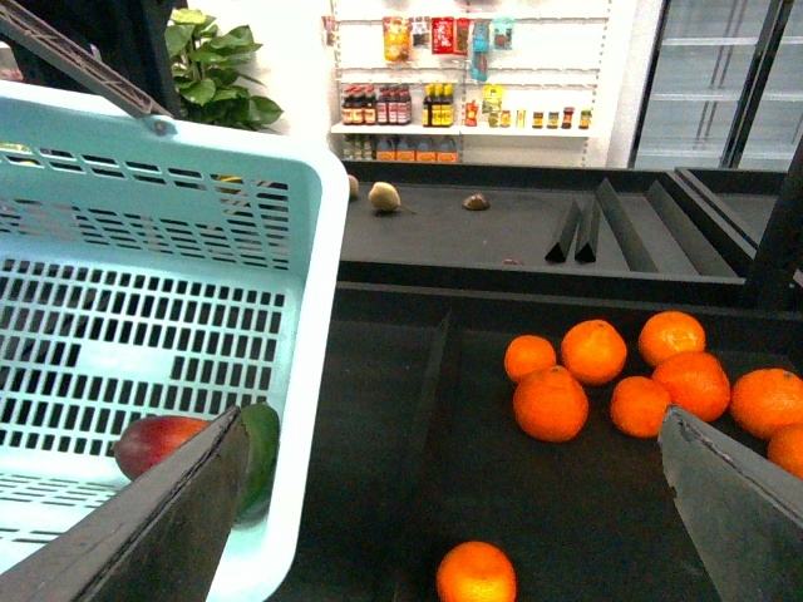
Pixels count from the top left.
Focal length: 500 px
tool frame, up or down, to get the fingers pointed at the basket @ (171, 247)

down

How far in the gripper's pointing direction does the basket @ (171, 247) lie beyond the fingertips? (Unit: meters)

roughly 0.338 meters

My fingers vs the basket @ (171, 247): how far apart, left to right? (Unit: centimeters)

left 21.7 centimeters

